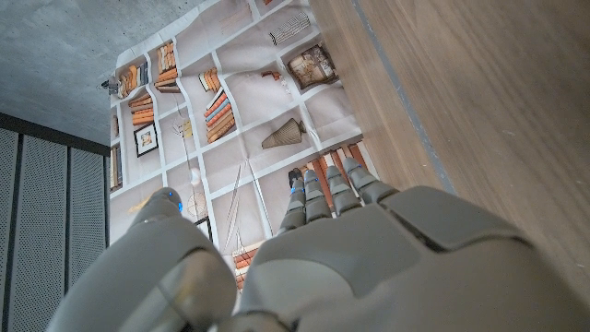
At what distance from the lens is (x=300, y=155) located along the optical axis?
56.7cm

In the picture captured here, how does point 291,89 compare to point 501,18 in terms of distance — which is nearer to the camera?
point 501,18

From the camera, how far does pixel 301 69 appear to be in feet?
2.087

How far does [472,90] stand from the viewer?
162 mm

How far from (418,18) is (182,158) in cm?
68.6

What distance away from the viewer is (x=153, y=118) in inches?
30.01

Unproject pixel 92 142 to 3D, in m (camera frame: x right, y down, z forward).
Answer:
(-1.300, -0.173, 1.347)

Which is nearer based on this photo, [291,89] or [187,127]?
[291,89]

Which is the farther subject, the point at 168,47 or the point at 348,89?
the point at 168,47

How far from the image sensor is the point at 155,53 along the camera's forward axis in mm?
856

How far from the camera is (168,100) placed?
76.5 centimetres

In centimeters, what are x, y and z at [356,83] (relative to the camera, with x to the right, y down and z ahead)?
(14.4, -17.8, 45.2)

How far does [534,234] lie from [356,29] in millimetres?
340

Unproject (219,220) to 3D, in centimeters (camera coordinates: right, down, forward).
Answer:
(-20.1, 12.9, 58.2)

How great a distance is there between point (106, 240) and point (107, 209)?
176 millimetres

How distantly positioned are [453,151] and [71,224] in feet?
5.559

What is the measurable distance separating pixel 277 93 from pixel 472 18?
0.525 m

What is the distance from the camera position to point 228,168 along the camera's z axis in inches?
24.38

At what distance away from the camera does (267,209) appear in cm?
55.3

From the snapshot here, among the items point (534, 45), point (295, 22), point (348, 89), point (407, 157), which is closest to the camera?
point (534, 45)

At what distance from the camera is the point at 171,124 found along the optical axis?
28.76 inches

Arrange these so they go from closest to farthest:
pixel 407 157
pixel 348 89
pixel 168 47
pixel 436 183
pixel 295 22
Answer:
pixel 436 183 < pixel 407 157 < pixel 348 89 < pixel 295 22 < pixel 168 47

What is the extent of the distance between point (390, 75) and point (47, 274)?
1.626 meters
